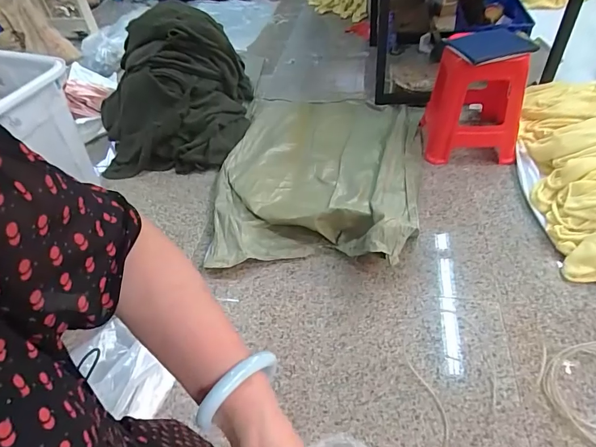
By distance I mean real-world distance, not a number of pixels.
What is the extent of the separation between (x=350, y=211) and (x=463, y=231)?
0.50m

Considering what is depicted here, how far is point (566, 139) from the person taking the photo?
178.6cm

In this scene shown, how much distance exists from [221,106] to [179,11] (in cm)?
53.6

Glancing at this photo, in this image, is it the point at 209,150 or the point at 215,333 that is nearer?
the point at 215,333

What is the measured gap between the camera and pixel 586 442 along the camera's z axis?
3.530 ft

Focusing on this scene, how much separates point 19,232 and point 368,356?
4.087ft

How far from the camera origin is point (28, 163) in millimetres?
223

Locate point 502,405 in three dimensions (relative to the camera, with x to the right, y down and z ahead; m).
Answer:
(0.596, 0.533, 1.156)

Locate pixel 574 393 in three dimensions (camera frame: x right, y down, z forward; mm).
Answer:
(813, 501, 1163)

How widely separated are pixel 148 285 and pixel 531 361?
4.354 feet

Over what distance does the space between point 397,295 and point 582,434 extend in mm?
639

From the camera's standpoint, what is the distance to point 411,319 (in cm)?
138.3

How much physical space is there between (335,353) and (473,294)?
0.54 m

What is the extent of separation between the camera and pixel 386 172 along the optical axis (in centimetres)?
194.1

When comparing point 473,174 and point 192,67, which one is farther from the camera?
point 192,67

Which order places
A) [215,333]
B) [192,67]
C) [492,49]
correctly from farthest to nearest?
[192,67]
[492,49]
[215,333]

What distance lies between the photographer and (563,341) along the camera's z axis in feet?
4.16

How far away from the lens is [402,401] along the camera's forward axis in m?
1.20

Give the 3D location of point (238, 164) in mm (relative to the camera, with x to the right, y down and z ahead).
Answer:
(-312, -309, 2062)

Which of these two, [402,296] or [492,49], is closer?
[402,296]

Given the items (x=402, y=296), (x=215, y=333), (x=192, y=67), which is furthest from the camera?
(x=192, y=67)

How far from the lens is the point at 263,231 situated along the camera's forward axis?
5.669ft

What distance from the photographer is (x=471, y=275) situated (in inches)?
58.26
